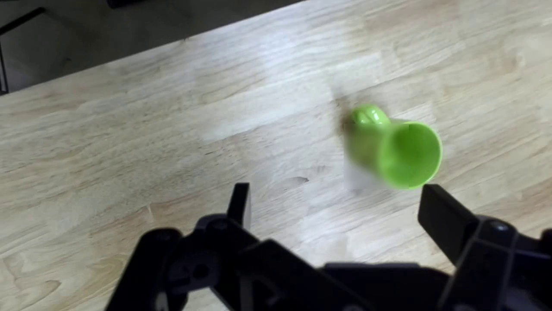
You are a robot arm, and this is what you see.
Input: If you measured from the camera, would the spot at x=36, y=73 or the mug be closer?
Output: the mug
